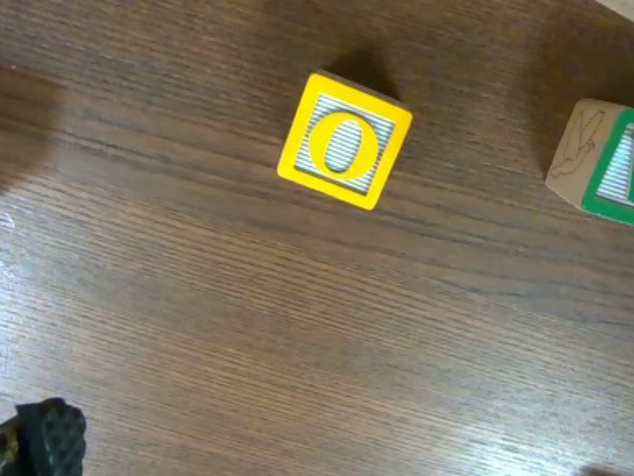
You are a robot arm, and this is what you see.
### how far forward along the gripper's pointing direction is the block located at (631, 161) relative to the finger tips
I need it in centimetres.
7.2

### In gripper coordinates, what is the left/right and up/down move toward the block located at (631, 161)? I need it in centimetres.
right: 8.1 and up: 2.6

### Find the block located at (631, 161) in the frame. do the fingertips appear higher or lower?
lower

